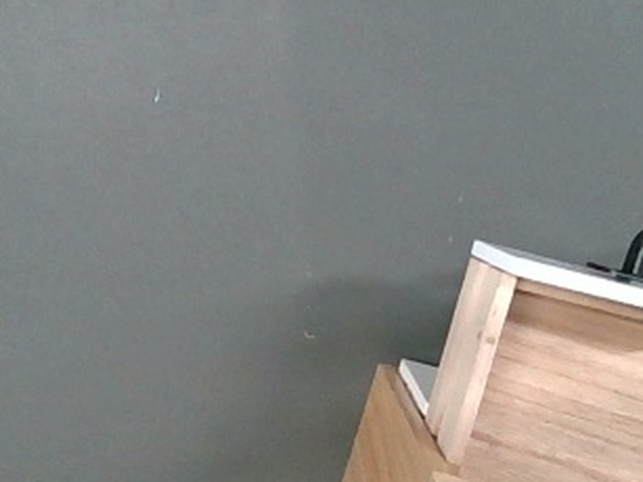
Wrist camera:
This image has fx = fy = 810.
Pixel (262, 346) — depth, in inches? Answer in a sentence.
In this image, the depth of pixel (262, 346) is roughly 23.7 in.
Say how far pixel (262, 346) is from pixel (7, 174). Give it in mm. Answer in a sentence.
The Euclidean distance from pixel (262, 346) to pixel (7, 174) measures 225 mm.
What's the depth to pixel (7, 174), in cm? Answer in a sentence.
In this image, the depth of pixel (7, 174) is roughly 57.2 cm.
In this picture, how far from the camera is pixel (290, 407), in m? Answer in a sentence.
Pixel (290, 407) has a depth from the camera of 0.610 m.
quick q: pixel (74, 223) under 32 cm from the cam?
no
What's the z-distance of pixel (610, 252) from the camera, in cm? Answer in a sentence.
Measured from the camera, pixel (610, 252) is 60.9 cm away.
